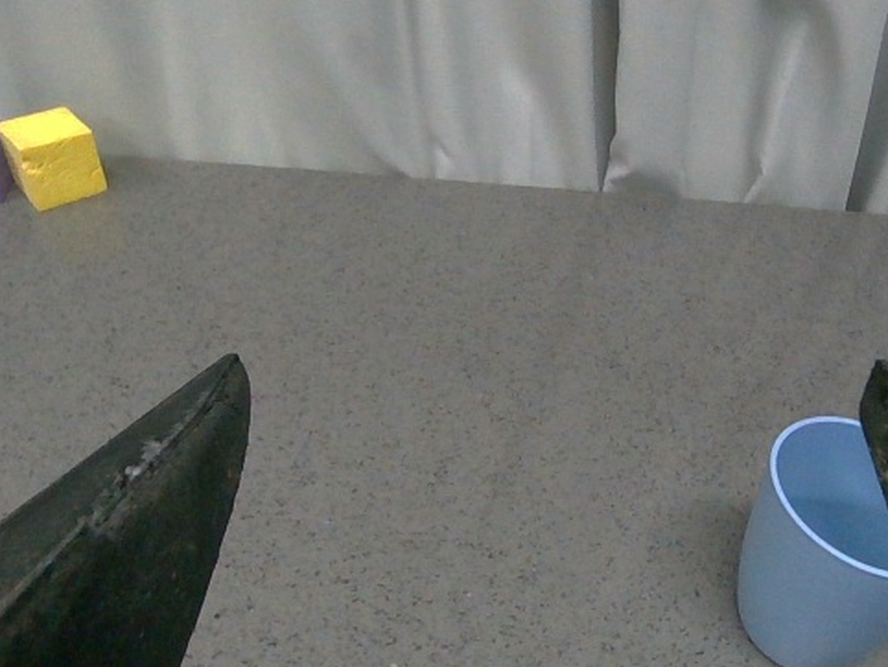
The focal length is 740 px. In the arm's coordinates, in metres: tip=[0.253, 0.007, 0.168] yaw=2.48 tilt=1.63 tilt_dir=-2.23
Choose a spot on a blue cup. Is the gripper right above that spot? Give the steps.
Blue cup: at (826, 572)
Spot straight below the gripper: below the picture
Error right in the picture ≈ 0.126 m
Error up in the picture ≈ 0.110 m
Picture right, in the arm's axes = (cos(yaw), sin(yaw)) = (cos(2.48), sin(2.48)) = (-0.789, 0.614)
Picture up, in the arm's axes = (-sin(yaw), cos(yaw)) = (-0.614, -0.789)
Move = error right * picture right + error up * picture up = 0.126 * (-0.789, 0.614) + 0.110 * (-0.614, -0.789) = (-0.167, -0.009) m
New position = tip + move = (0.253, 0.007) + (-0.167, -0.009) = (0.086, -0.002) m
Length of the move = sqrt((-0.167)^2 + (-0.009)^2) = 0.167 m
Lined up (within 0.02 m)? 0.167 >= 0.02, so no
